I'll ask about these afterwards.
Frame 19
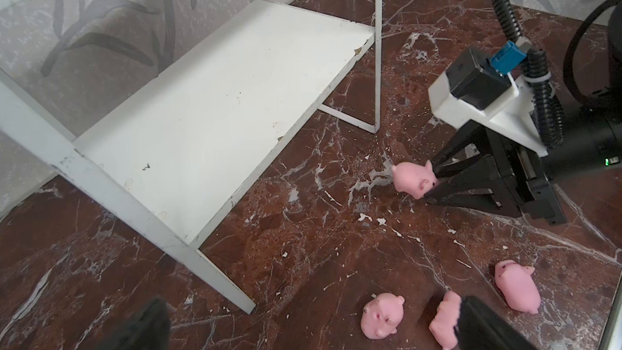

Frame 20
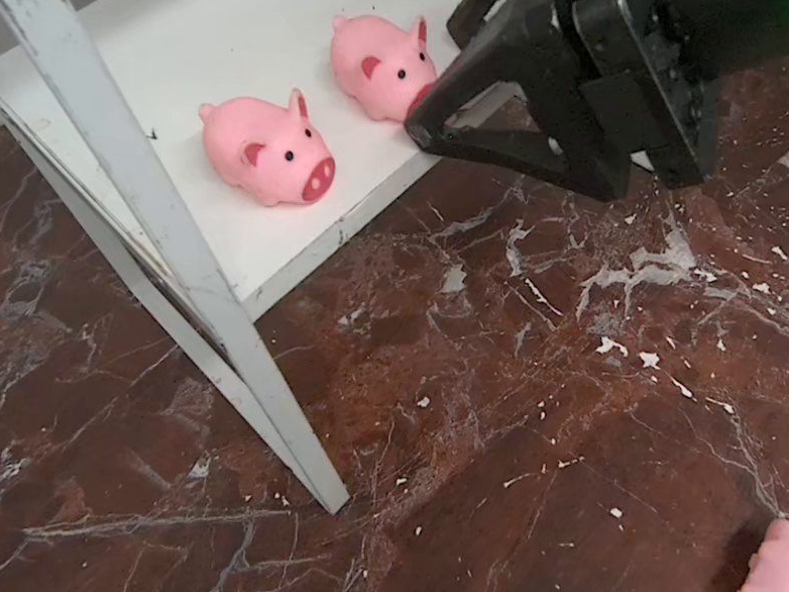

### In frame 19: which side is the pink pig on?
right

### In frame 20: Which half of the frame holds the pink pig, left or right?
left

